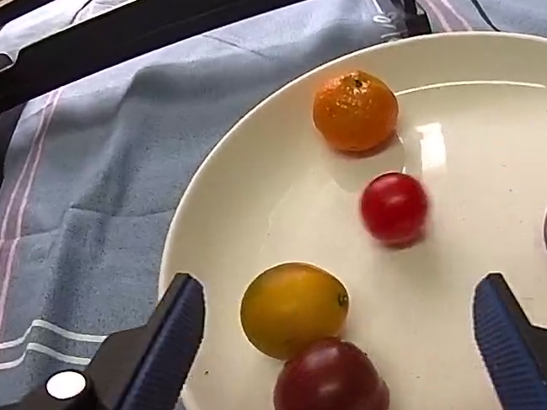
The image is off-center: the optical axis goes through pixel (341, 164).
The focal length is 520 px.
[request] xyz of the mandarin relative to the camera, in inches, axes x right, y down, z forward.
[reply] (0.3, -0.8, 10.1)
